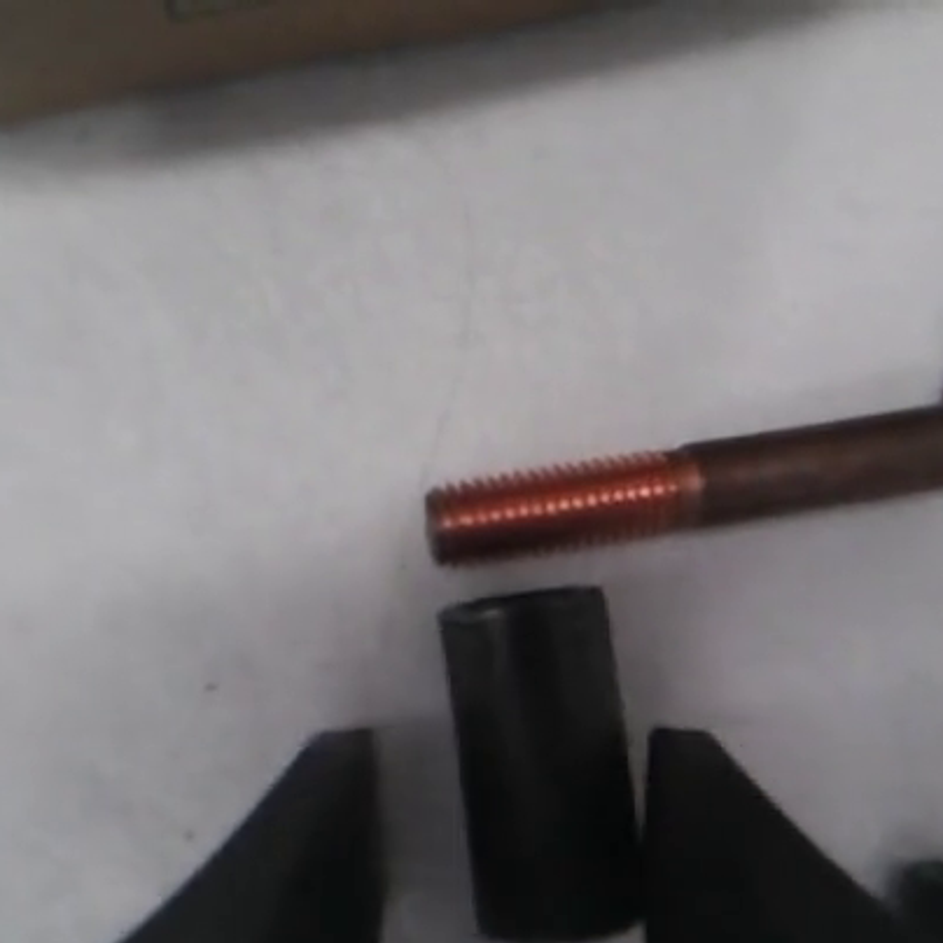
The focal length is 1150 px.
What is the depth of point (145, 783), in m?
0.125
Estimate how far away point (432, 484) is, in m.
0.133
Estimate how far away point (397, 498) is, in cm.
13.2
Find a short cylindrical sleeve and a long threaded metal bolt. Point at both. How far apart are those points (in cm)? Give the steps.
Short cylindrical sleeve: pixel (542, 773), depth ~ 11.8 cm
Long threaded metal bolt: pixel (755, 467), depth ~ 13.1 cm
Gap across the image ~ 4.0 cm
Depth gap = 13.1 - 11.8 = 1.3 cm
Straight-line distance = sqrt(gap across the image**2 + depth gap**2) = sqrt(4.0**2 + 1.3**2) = 4.2 cm
